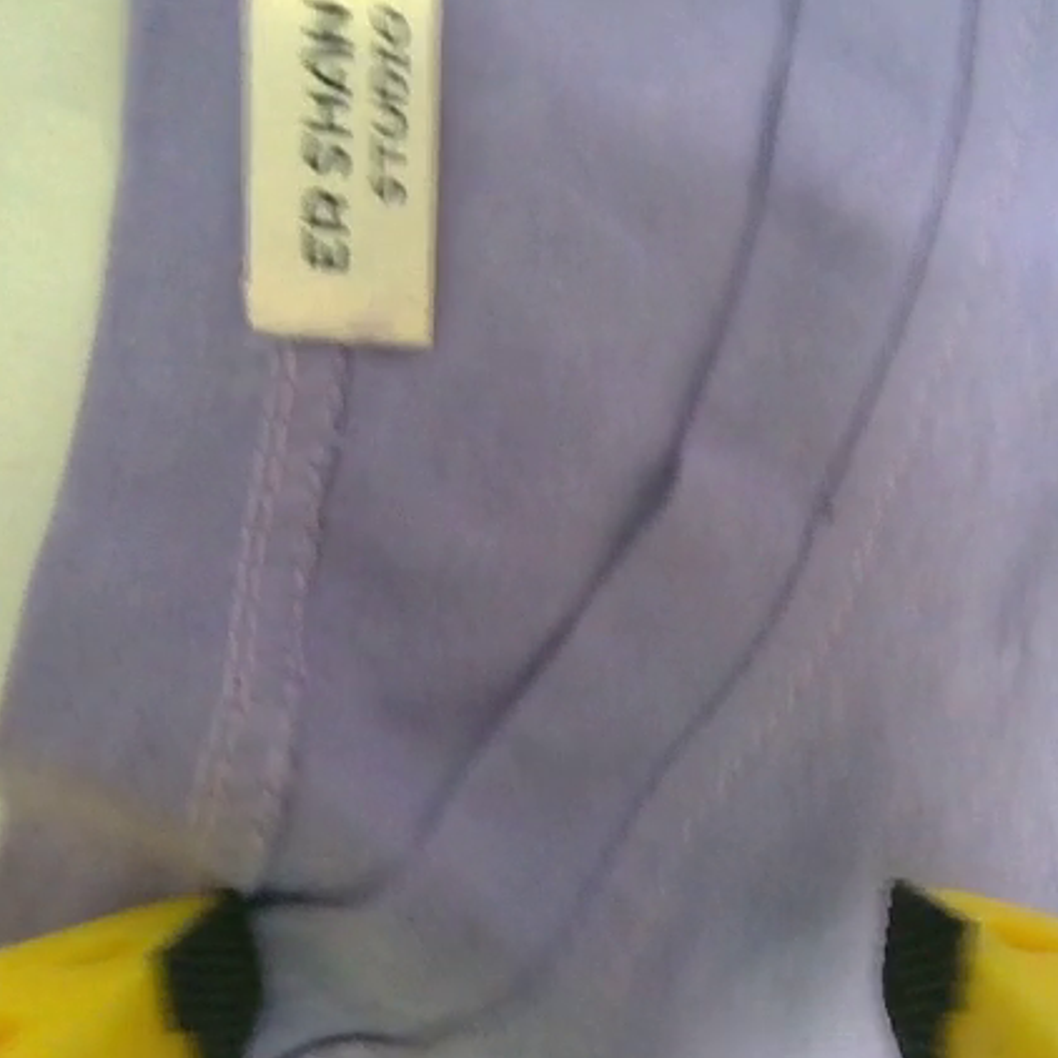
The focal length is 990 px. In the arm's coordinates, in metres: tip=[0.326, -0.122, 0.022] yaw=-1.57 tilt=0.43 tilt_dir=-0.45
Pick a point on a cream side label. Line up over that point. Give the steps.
Cream side label: pixel (339, 151)
Where the gripper would land: (553, 924)
Offset right in the picture: about -0.018 m
Offset up in the picture: about 0.073 m
Picture right, in the arm's axes = (cos(yaw), sin(yaw)) = (cos(-1.57), sin(-1.57)) = (0.001, -1.000)
Picture up, in the arm's axes = (-sin(yaw), cos(yaw)) = (1.000, 0.001)
Move = offset right * picture right + offset up * picture up = -0.018 * (0.001, -1.000) + 0.073 * (1.000, 0.001) = (0.073, 0.018) m
New position = tip + move = (0.326, -0.122) + (0.073, 0.018) = (0.399, -0.104) m
Distance to move = sqrt(0.073^2 + 0.018^2) = 0.075 m
Lined up before the move (within 0.02 m)? 0.075 >= 0.02, so no
